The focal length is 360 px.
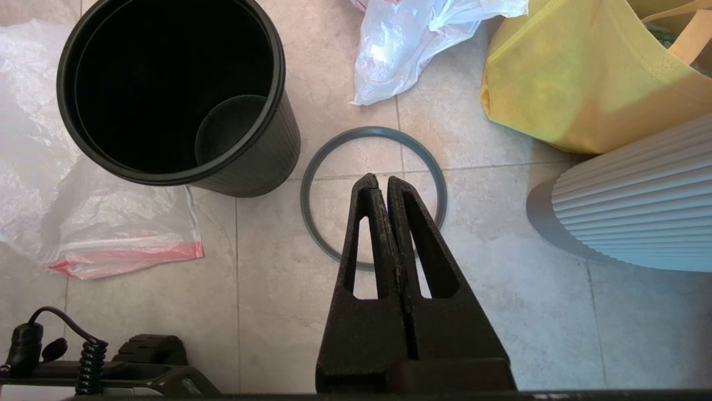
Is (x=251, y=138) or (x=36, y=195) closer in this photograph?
(x=251, y=138)

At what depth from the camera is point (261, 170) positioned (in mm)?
495

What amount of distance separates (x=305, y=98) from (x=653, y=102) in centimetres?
51.4

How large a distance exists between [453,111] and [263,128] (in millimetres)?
390

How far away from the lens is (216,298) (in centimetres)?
61.9

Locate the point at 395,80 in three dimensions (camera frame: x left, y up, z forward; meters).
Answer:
(-0.062, 0.210, 0.615)

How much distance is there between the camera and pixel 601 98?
43.3 cm

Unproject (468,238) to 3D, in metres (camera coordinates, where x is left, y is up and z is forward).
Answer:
(-0.192, -0.065, 0.624)

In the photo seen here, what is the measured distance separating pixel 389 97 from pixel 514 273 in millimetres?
379

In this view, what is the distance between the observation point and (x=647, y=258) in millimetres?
448

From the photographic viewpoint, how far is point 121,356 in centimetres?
49.1

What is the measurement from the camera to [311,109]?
26.05 inches

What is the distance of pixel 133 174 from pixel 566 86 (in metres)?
0.56

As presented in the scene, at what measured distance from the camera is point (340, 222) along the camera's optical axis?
0.64 meters

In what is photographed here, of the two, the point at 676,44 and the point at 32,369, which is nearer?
the point at 676,44

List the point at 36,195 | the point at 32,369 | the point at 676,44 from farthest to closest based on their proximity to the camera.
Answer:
the point at 36,195, the point at 32,369, the point at 676,44

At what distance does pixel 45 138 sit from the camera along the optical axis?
52.9 centimetres

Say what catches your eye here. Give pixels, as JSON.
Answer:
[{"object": "hoop", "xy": [372, 131]}]
